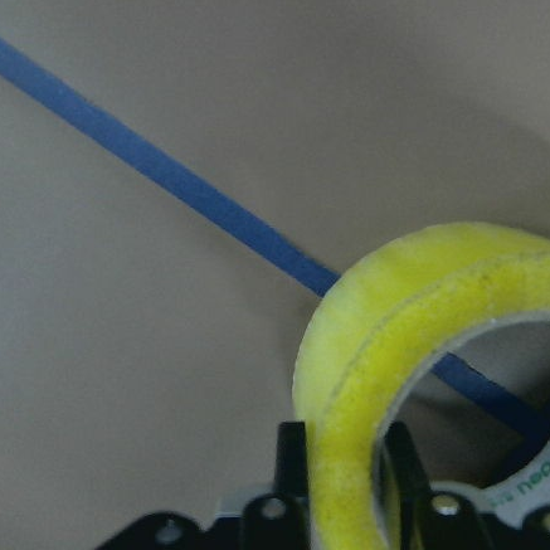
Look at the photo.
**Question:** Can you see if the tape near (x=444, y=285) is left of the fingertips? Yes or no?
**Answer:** no

